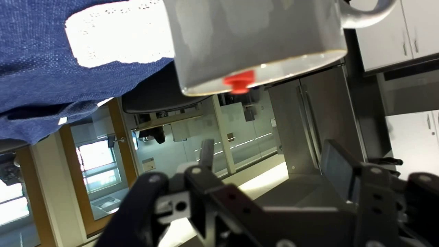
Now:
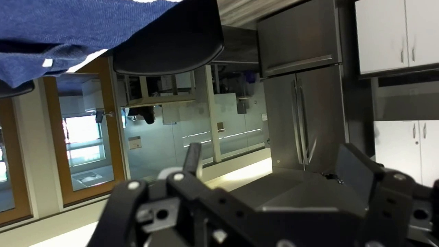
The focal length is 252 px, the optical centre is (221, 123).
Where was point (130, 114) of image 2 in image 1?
[141, 135]
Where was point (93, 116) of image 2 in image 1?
[105, 141]
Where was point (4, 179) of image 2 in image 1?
[27, 213]
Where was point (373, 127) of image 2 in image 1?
[386, 122]
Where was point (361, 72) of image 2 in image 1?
[365, 70]
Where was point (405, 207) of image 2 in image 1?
on the gripper
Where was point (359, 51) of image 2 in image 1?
[361, 49]
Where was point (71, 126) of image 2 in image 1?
[85, 153]
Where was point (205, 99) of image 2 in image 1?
[212, 111]
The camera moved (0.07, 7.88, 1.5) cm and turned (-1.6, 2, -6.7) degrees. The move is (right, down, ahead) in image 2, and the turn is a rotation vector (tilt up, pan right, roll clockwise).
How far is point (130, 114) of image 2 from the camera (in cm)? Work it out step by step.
In image 1: (141, 135)
Lens distortion: small
Corrected for the turn = (141, 135) rotated by (1.6, -2, 6.7) degrees = (131, 118)
Parallax in y = 118 - 114 = 4 px, too small to triangulate
Depth by eye ≈ 482.9 cm
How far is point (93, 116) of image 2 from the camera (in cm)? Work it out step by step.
In image 1: (105, 141)
Lens distortion: small
Corrected for the turn = (105, 141) rotated by (1.6, -2, 6.7) degrees = (93, 120)
Parallax in y = 120 - 116 = 4 px, too small to triangulate
Depth by eye ≈ 436.6 cm
